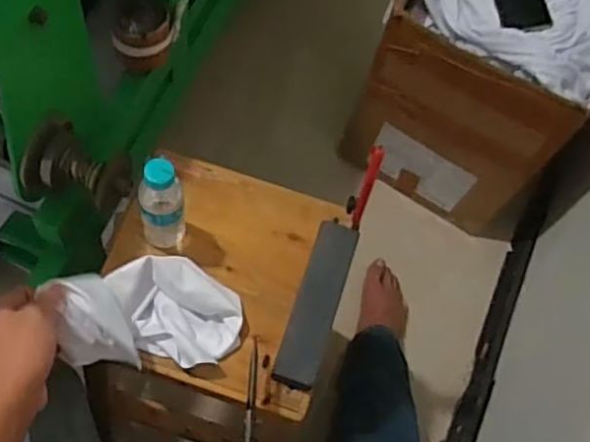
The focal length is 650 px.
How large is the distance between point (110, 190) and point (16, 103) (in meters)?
0.152

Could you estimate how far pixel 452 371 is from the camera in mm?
1518

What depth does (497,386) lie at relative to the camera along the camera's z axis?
1.245 meters

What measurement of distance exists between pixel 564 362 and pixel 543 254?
355 mm

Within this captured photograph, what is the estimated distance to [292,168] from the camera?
2.211 metres

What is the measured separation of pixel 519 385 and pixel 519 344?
13.4 centimetres

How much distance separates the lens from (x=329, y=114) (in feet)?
6.947

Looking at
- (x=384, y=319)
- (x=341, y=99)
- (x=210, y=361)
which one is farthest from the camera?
(x=341, y=99)

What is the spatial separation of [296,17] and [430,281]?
0.924 meters

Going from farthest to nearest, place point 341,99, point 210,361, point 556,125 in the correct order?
point 341,99
point 556,125
point 210,361

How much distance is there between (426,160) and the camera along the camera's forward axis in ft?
4.469

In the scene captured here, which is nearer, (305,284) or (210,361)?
(210,361)

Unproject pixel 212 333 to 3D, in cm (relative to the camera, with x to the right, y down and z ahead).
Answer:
(-9.5, 12.8, 72.3)

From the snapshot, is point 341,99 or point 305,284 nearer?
point 305,284

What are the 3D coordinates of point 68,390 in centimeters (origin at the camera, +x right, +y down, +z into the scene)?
(-23.7, 17.7, 64.3)

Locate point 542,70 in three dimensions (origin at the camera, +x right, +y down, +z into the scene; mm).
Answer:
(391, -237, 1111)

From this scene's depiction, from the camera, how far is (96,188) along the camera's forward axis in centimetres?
77.0

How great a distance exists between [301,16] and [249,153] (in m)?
0.465

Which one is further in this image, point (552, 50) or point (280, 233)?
point (552, 50)

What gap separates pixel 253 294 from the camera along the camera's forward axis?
0.746 m

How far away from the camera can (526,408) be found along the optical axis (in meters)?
1.087

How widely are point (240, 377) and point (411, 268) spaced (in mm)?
863

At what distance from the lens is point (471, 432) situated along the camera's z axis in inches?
47.65
